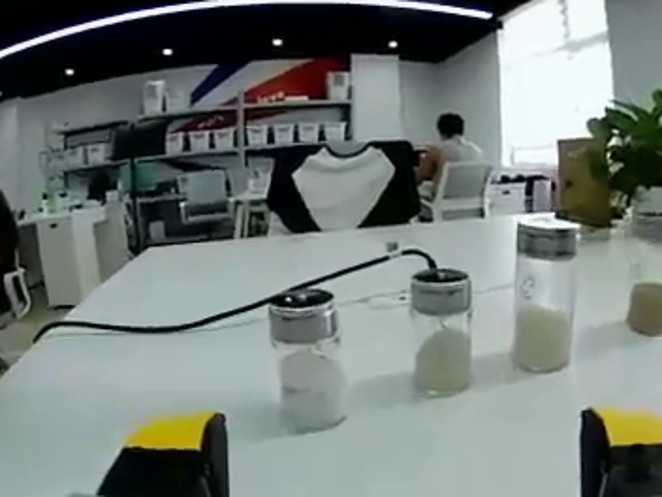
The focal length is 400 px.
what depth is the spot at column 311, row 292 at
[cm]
25.8 centimetres
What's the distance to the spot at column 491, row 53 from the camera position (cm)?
391.3 centimetres
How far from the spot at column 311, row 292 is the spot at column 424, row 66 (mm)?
5596 millimetres
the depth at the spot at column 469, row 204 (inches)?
104.7 inches
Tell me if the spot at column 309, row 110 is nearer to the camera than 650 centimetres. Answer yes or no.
yes
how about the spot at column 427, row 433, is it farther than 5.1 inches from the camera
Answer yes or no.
yes
